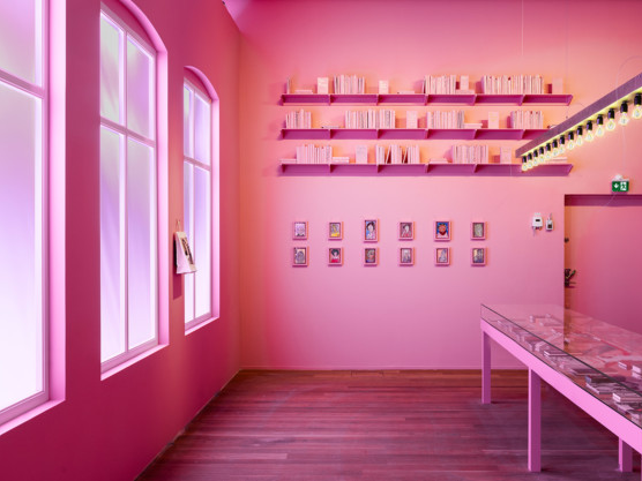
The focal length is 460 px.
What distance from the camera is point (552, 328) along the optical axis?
3933mm

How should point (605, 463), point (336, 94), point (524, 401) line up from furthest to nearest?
point (336, 94) → point (524, 401) → point (605, 463)

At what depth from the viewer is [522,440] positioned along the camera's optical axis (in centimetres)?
406

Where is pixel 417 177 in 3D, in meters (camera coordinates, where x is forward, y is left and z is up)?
(6.33, -1.31, 0.87)

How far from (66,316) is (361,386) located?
385cm

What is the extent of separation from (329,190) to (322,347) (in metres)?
2.16

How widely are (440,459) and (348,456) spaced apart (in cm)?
73

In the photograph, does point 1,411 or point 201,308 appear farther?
point 201,308

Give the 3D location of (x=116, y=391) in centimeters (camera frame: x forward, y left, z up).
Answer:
(305, 136, -100)

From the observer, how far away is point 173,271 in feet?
13.1

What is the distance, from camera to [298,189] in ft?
20.9

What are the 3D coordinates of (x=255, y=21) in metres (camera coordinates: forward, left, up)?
(6.34, 0.90, 3.02)

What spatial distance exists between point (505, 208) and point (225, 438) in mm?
4601

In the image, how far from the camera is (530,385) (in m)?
3.60

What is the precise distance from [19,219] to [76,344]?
2.49 ft

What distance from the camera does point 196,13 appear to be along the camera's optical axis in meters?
4.61

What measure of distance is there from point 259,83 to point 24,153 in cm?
433

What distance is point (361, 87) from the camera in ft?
20.5

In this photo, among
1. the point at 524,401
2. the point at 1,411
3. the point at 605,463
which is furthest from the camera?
the point at 524,401

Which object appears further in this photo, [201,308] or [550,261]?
[550,261]

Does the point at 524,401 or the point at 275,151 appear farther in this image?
the point at 275,151

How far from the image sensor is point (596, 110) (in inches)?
136

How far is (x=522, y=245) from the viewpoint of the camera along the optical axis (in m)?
6.35
